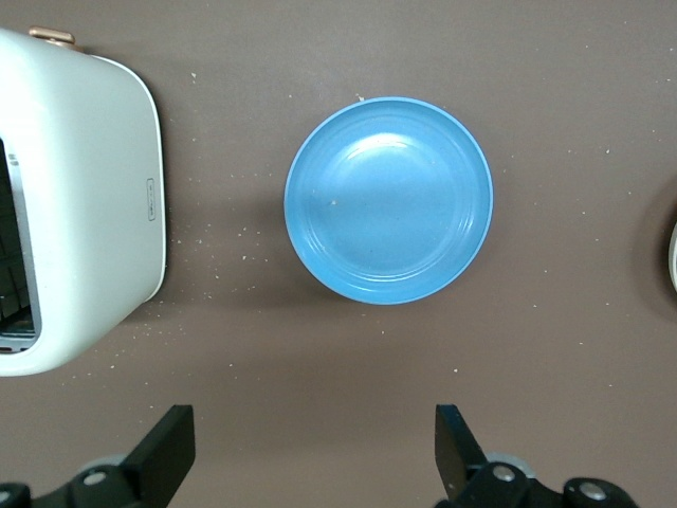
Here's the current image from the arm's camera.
The width across the blue plate located at 388,202 works out to 7.8 inches.
The toaster located at 79,202 lies at a distance from the blue plate located at 388,202 of about 10.2 inches.
Of the toaster located at 79,202 and the blue plate located at 388,202, the more remote from the camera is the blue plate.
